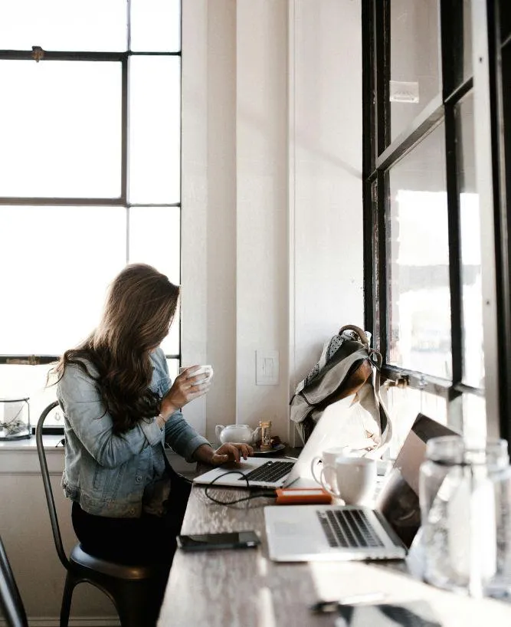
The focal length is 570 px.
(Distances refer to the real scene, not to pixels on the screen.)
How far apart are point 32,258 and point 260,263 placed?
3.41 ft

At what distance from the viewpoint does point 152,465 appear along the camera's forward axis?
1.87m

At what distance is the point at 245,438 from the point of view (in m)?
2.04

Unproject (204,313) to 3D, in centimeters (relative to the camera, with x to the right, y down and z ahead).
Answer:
(-21, 0, 242)

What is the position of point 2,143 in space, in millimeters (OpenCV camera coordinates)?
(-1142, -767, 2584)

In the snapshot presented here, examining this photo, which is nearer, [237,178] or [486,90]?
[486,90]

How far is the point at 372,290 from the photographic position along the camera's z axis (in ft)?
7.36

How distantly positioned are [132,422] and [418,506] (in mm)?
955

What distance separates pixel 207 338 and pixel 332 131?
994mm

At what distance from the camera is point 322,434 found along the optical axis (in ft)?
5.39

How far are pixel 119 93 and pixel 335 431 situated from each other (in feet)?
5.92

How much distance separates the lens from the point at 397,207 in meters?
1.95

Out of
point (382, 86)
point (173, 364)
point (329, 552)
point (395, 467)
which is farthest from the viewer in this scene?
point (173, 364)

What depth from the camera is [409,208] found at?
1.80 metres

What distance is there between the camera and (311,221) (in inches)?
90.4

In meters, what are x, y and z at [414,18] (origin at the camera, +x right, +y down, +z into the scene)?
(0.48, -0.89, 1.73)

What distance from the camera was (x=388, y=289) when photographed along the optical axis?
207cm

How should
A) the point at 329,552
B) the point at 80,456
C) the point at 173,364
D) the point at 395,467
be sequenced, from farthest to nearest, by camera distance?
the point at 173,364, the point at 80,456, the point at 395,467, the point at 329,552

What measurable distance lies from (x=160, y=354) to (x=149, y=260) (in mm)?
549

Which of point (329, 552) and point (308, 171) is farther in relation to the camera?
point (308, 171)

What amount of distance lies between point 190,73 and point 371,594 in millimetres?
2203

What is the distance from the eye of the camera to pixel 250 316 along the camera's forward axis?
2.33m
